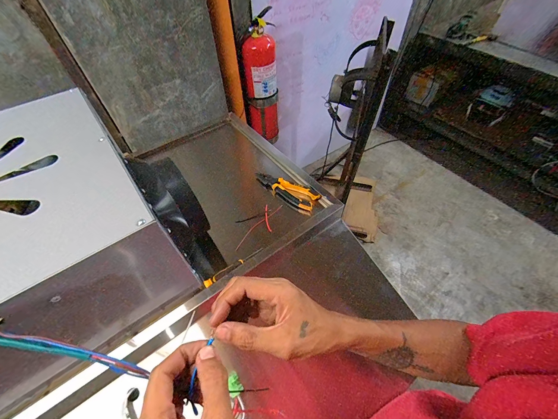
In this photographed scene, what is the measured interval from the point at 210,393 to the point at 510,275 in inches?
81.73

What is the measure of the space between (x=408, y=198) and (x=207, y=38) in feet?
5.751

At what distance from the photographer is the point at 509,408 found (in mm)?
239

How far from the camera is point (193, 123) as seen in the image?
3.696 feet

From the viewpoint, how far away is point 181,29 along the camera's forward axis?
928mm

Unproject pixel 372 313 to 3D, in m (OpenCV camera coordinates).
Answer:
(0.198, 0.219, 0.544)

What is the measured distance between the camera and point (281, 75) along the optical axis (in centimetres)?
163.8

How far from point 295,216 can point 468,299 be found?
1.526 meters

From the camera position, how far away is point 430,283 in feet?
5.183

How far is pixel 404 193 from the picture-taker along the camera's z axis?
6.726ft

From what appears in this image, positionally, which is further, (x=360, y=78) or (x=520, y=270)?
(x=520, y=270)

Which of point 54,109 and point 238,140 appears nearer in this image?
point 54,109

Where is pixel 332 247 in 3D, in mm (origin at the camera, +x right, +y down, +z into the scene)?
(121, 86, 587)

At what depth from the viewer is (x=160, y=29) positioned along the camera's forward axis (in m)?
0.892

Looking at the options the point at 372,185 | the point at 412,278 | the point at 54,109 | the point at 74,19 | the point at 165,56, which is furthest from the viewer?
the point at 372,185

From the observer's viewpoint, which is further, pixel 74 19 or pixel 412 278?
pixel 412 278

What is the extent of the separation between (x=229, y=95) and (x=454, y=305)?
1707 millimetres

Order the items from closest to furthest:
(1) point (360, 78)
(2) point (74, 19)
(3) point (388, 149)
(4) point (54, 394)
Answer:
(4) point (54, 394), (2) point (74, 19), (1) point (360, 78), (3) point (388, 149)

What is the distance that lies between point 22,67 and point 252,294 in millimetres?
1138

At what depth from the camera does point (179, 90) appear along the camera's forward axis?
1.039 metres

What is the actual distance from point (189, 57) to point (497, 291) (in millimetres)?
2051

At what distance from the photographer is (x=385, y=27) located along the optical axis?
1287 millimetres

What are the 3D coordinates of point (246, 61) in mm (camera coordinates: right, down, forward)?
(-160, -726, 1261)
